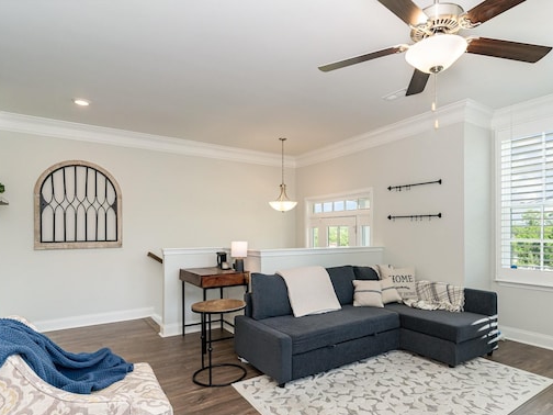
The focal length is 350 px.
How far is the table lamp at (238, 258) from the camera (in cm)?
427.3
